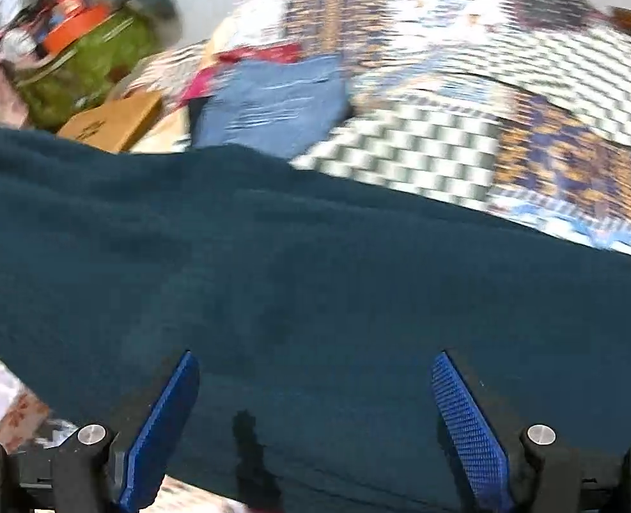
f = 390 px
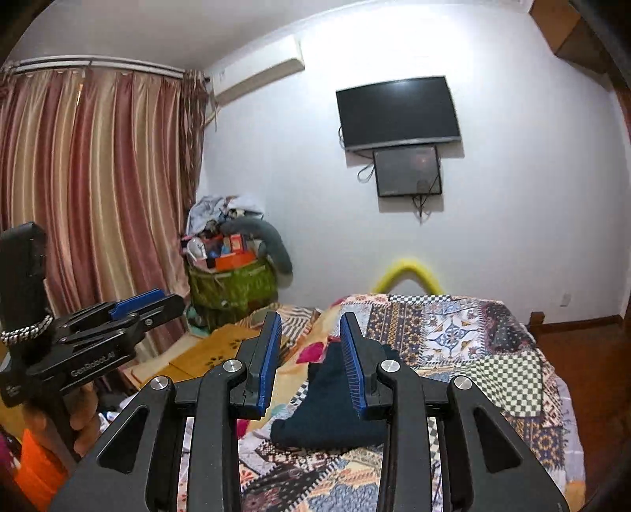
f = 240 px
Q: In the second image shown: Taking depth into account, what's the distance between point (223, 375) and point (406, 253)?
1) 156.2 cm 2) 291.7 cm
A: 1)
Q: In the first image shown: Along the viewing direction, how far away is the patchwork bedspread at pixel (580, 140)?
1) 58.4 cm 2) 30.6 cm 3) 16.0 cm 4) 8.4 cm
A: 2)
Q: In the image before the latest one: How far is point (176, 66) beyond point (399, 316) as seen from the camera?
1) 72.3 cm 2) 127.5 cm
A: 1)
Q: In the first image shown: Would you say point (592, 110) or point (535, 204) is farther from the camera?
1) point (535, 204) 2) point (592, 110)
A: 2)
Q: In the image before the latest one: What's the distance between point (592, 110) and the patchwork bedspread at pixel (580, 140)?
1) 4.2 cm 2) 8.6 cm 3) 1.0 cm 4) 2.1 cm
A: 2)
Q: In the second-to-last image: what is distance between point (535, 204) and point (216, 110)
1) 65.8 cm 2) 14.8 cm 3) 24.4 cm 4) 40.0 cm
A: 4)
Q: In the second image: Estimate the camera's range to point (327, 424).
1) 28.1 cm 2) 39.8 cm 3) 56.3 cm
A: 2)
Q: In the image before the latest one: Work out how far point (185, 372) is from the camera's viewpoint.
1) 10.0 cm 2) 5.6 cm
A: 1)
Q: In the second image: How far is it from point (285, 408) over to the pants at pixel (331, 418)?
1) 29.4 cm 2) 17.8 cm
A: 2)
